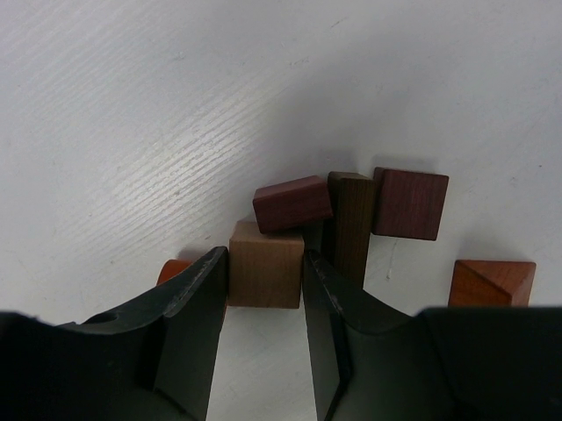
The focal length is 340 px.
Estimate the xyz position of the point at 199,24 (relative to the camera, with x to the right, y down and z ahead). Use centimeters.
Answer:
(-3.3, -8.1, 14.4)

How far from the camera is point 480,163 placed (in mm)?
159

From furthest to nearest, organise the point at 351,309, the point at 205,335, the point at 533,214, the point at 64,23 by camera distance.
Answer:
the point at 533,214 → the point at 64,23 → the point at 205,335 → the point at 351,309

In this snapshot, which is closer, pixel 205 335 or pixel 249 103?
pixel 205 335

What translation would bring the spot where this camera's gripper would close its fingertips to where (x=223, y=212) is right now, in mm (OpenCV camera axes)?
(-20, -18, 12)

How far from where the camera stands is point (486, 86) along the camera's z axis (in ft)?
0.50

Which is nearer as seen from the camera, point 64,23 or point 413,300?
point 64,23

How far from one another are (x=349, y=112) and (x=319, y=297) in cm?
9.5

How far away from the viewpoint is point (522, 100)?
0.15 m

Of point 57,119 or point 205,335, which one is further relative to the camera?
point 57,119

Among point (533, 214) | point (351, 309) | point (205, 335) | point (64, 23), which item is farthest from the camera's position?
point (533, 214)

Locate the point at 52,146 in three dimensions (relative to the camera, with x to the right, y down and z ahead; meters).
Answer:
(-0.102, -0.032, 0.154)

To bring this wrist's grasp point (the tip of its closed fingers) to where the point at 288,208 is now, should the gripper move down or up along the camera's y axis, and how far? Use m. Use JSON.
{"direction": "up", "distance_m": 0.020}

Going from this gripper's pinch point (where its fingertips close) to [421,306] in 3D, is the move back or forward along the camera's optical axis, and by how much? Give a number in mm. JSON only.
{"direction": "forward", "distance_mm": 25}

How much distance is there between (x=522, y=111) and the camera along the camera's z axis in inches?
6.08

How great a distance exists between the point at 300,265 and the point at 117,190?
0.09 m

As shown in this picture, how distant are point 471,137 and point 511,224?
0.159 feet

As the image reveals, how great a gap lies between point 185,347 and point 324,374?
34 millimetres

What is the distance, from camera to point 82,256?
165 mm

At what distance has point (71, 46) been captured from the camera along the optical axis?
0.476ft

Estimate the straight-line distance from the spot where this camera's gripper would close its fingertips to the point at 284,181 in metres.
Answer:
0.04

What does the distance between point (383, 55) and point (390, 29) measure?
11 mm

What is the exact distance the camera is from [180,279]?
105 millimetres

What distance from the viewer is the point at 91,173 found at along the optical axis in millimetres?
157

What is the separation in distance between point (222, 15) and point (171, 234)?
10.0 cm

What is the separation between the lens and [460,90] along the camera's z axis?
5.99 inches

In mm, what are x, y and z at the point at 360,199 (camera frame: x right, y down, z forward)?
(32, -6, 132)
